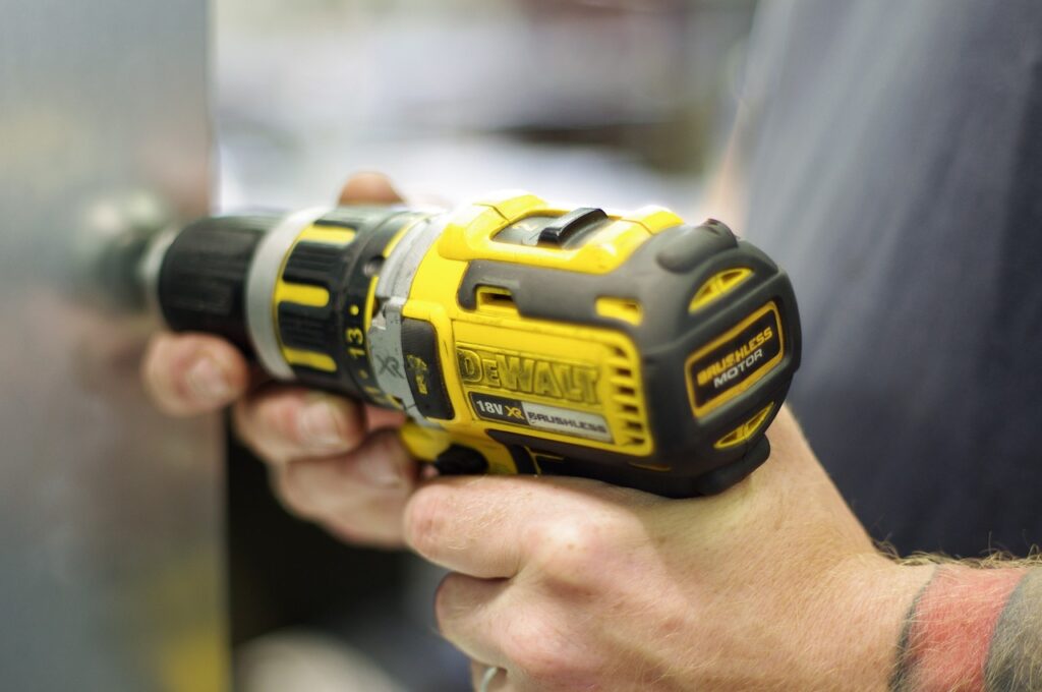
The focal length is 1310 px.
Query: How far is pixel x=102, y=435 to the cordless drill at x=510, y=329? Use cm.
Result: 17.8 centimetres.
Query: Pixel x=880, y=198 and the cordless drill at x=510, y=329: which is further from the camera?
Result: Pixel x=880, y=198.
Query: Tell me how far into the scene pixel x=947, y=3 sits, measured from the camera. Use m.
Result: 0.448 metres.
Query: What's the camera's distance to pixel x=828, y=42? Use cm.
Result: 53.4 centimetres.
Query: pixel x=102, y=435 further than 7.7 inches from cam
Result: Yes.
